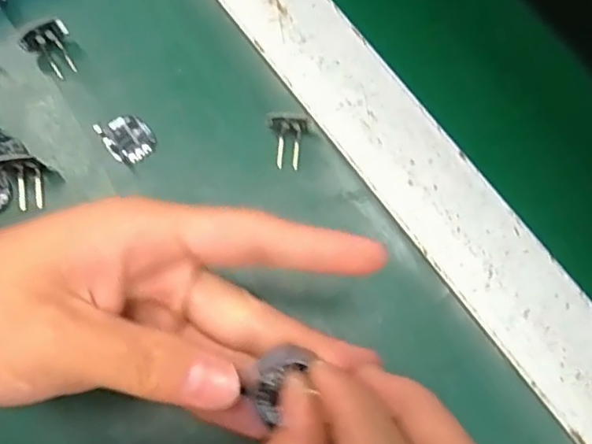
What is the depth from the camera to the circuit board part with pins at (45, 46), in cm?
29.4
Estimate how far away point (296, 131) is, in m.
0.282
